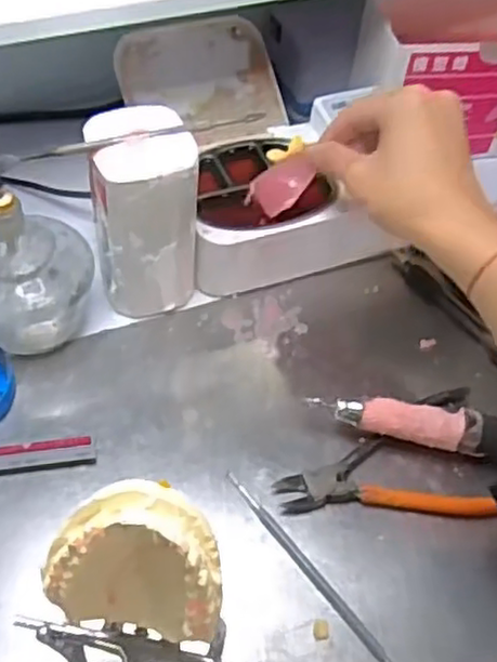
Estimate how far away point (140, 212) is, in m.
0.452
